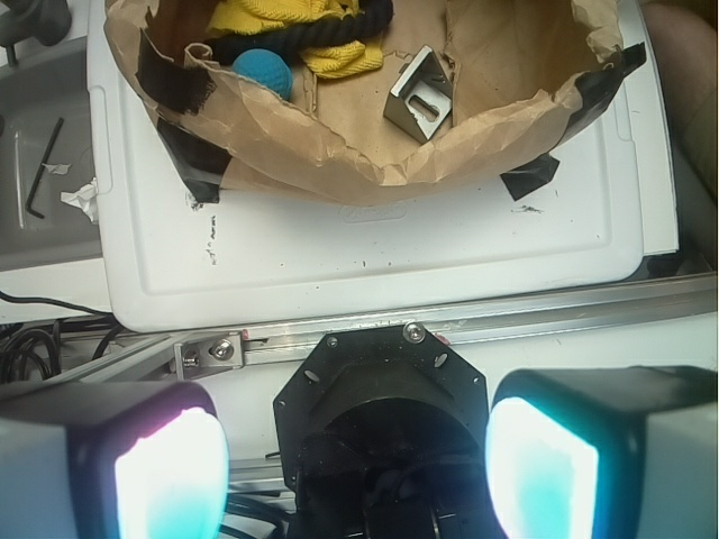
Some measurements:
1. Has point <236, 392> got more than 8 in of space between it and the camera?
yes
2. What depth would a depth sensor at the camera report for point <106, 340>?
Estimated at 11.7 in.
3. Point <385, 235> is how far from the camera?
It's about 11.0 in away.
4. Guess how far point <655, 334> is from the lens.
It's roughly 10.8 in from the lens.
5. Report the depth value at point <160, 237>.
That's 11.3 in.
